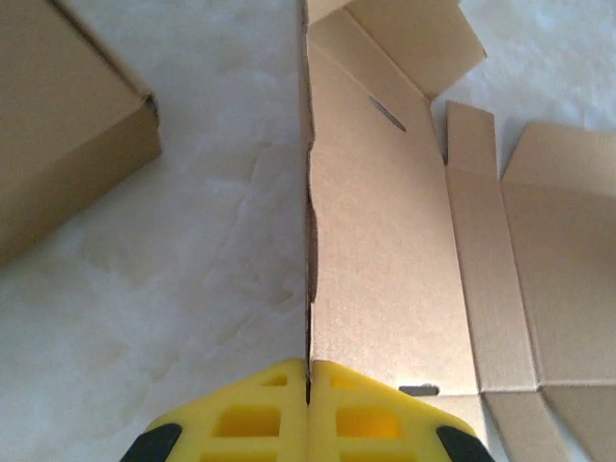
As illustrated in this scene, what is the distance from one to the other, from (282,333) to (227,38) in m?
0.20

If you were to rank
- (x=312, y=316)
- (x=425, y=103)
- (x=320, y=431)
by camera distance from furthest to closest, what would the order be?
1. (x=425, y=103)
2. (x=312, y=316)
3. (x=320, y=431)

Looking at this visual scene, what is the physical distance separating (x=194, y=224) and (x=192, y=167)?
0.04 m

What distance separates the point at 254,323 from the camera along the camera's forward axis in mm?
229

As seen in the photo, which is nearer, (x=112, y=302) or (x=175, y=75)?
(x=112, y=302)

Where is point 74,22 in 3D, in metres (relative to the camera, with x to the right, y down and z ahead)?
(-0.118, -0.105, 0.203)

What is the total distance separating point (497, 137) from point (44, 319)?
32.3 centimetres

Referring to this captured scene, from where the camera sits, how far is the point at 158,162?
24.4 cm

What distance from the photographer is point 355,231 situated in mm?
170

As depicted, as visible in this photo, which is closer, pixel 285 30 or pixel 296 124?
pixel 296 124

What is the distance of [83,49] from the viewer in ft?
0.66

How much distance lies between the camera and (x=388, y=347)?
166 mm

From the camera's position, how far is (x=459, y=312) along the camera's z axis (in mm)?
235

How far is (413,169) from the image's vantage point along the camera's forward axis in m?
0.24

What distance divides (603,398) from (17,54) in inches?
14.89

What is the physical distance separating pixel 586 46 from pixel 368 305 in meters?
0.37

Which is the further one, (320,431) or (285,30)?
(285,30)

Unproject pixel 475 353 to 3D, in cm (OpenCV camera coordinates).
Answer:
(9.7, 7.1, 23.5)

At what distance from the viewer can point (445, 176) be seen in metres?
0.28

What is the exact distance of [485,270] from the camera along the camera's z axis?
0.857 ft

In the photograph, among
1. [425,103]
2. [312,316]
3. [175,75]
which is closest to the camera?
[312,316]

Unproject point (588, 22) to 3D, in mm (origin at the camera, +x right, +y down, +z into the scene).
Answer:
(263, -196, 381)

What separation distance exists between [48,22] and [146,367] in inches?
7.10
